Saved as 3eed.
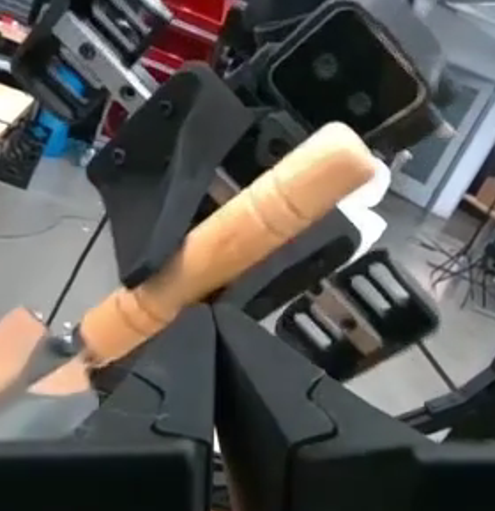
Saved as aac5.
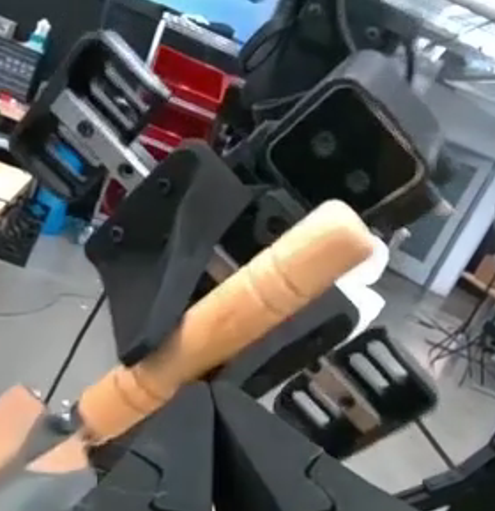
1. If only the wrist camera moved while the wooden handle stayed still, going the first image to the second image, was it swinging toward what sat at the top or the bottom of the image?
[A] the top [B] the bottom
A
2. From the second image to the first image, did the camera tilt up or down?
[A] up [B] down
B
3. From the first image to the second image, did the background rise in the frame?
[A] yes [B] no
B
